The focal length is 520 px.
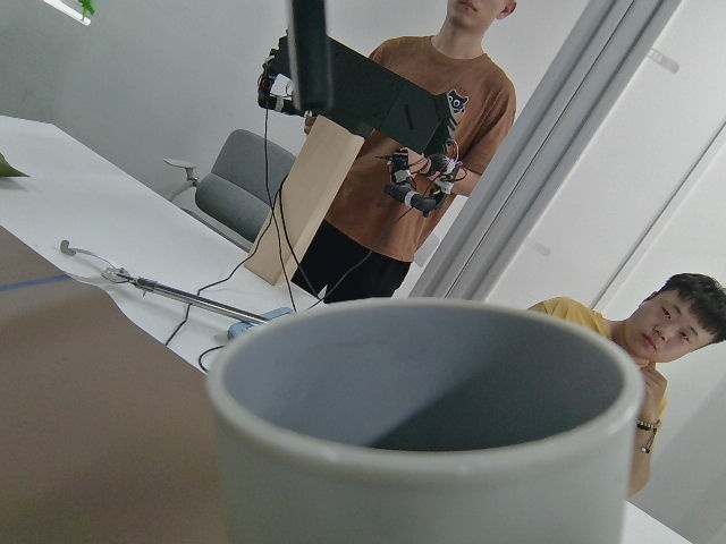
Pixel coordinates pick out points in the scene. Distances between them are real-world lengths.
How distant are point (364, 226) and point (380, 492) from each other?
1.490m

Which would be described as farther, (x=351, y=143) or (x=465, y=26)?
(x=465, y=26)

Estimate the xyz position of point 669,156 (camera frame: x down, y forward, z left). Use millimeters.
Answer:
(-463, 2138, -1247)

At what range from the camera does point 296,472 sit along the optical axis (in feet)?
0.322

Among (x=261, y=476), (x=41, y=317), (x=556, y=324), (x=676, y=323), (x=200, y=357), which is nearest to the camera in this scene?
(x=261, y=476)

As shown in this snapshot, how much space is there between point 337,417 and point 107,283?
2.677ft

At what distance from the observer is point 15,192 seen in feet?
3.280

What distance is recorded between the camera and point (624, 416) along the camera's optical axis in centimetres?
10.9

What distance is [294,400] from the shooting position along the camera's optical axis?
0.509 feet

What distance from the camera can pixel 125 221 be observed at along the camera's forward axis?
3.733 feet

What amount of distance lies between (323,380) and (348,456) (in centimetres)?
6.4

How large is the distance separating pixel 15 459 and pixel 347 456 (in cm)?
40.5

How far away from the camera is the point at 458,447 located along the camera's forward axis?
6.58 inches

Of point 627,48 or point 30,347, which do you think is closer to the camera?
point 627,48

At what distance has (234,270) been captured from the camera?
3.718ft

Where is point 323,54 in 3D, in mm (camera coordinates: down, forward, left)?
(-110, 267, 21)

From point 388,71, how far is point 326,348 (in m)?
1.040

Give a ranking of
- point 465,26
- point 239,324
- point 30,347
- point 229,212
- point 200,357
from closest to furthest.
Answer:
1. point 30,347
2. point 200,357
3. point 239,324
4. point 465,26
5. point 229,212

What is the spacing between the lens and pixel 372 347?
0.161 metres

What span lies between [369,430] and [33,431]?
0.375m

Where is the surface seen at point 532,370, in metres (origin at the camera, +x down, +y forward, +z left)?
(0.028, 0.149, -0.048)

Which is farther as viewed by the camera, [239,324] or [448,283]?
[239,324]

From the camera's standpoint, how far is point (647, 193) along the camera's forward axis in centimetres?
217.9
